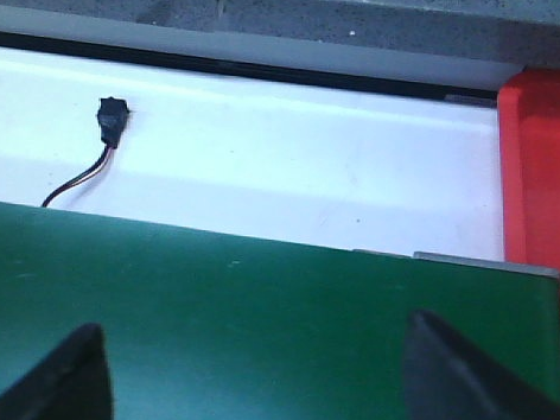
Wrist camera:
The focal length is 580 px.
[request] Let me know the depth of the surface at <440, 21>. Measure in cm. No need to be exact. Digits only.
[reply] 39
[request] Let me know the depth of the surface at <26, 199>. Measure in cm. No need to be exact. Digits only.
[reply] 42
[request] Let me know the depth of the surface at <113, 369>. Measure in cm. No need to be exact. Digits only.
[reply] 30
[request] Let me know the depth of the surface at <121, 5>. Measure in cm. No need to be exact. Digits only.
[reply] 42
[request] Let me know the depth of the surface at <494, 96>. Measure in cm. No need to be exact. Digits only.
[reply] 47
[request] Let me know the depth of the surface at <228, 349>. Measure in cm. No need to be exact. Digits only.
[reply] 30
